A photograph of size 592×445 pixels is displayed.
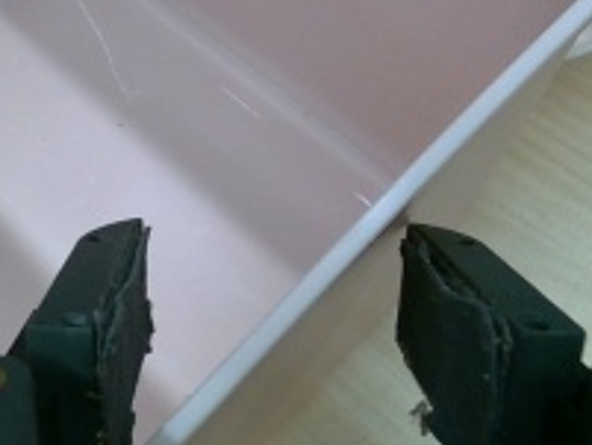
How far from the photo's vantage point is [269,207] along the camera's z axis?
0.716ft

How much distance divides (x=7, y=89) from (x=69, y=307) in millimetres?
195

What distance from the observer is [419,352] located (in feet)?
0.308

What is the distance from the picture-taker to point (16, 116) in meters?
0.232

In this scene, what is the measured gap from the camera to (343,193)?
221 millimetres

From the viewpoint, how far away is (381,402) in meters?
0.192

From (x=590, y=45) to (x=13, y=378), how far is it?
23.8cm

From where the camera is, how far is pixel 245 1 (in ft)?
0.752

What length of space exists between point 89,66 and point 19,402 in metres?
0.204

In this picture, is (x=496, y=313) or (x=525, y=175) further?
(x=525, y=175)

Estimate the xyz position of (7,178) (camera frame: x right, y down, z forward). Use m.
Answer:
(-0.105, -0.016, 0.221)

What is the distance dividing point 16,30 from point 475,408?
0.240m

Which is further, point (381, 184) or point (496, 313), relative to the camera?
point (381, 184)

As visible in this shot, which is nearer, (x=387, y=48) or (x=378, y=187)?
(x=387, y=48)

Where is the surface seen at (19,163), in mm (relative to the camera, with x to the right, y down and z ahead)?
(-102, -22, 224)

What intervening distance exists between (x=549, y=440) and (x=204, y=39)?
0.206 metres

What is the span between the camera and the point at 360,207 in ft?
0.716

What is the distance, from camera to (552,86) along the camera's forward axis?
0.787 ft

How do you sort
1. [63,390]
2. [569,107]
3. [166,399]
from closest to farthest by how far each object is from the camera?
[63,390] → [166,399] → [569,107]

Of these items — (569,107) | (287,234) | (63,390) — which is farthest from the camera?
(569,107)

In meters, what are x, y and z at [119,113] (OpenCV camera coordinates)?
(-0.066, -0.041, 0.233)

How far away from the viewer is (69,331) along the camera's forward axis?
0.228ft

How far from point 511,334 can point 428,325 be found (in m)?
0.018
